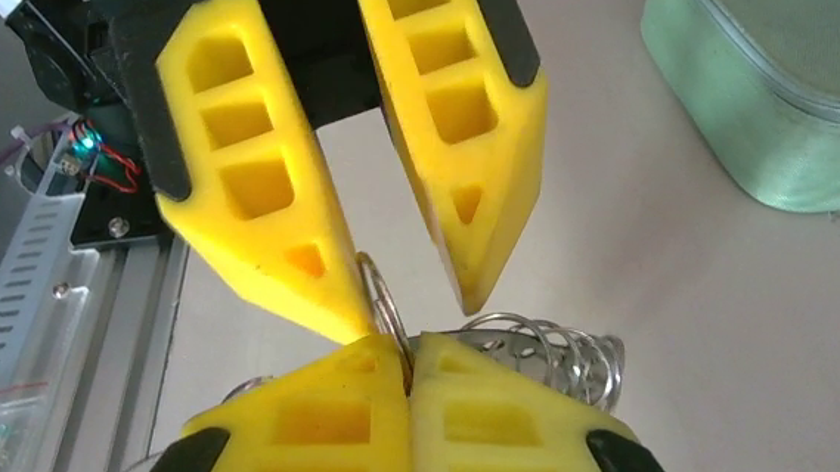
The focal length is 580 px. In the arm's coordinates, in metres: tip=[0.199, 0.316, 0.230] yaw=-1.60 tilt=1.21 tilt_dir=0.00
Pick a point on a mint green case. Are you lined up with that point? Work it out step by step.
Mint green case: pixel (759, 18)
Spot straight below the gripper: below the image
Error right in the image ~ 0.201 m
Error up in the image ~ 0.256 m
Image right, in the arm's axes = (cos(yaw), sin(yaw)) = (cos(-1.60), sin(-1.60)) = (-0.029, -1.000)
Image up, in the arm's axes = (-sin(yaw), cos(yaw)) = (1.000, -0.029)
Move = error right * image right + error up * image up = 0.201 * (-0.029, -1.000) + 0.256 * (1.000, -0.029) = (0.250, -0.208) m
New position = tip + move = (0.199, 0.316) + (0.250, -0.208) = (0.449, 0.108) m
Distance to move = sqrt(0.250**2 + (-0.208)**2) = 0.325 m
Lined up (within 0.02 m)? 0.325 >= 0.02, so no
